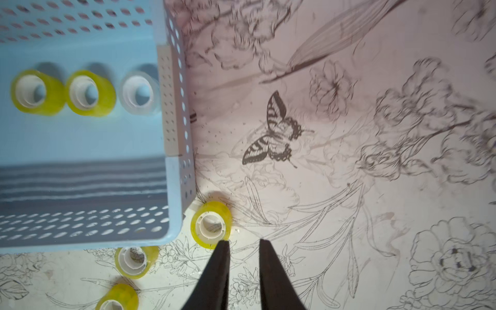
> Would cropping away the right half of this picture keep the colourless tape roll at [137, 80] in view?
yes
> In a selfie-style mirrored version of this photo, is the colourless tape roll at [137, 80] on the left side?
no
